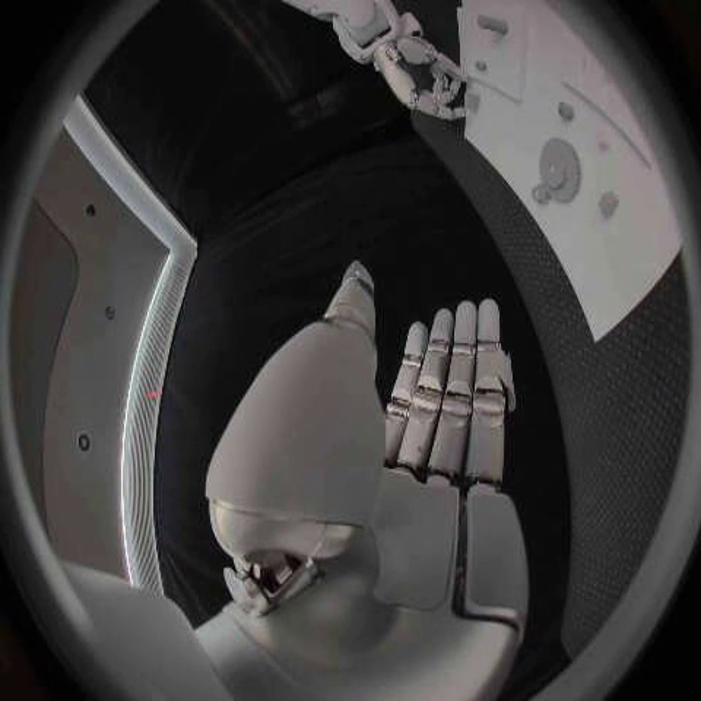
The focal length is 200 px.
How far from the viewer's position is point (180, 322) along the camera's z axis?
3.801ft

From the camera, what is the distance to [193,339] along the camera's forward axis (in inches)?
41.02

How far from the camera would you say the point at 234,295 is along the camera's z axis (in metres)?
1.00

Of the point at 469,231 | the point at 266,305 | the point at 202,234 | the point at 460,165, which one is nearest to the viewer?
the point at 460,165

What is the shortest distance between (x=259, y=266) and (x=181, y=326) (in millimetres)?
789

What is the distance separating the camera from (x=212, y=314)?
1033mm

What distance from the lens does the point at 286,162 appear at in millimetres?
1076

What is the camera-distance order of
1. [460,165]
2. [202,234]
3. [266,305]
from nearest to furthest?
[460,165]
[266,305]
[202,234]

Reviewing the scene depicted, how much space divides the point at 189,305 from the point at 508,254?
70.03 inches

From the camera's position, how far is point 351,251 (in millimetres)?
815

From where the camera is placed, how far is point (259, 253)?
1033mm

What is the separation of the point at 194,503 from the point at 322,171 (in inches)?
65.99

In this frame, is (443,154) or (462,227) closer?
(443,154)

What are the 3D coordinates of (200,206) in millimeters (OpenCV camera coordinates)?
(-1211, -916, 1150)

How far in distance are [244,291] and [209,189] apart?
2.796 ft

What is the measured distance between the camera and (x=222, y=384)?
0.84m

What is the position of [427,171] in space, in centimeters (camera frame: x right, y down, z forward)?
(38.0, -74.4, 83.9)

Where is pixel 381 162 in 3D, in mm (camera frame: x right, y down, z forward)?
(162, -867, 954)

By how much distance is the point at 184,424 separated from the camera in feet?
2.83

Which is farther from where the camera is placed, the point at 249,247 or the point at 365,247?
the point at 249,247

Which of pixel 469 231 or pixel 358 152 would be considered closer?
pixel 469 231

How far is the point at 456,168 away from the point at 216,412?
3.753ft

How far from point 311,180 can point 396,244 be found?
77.5cm
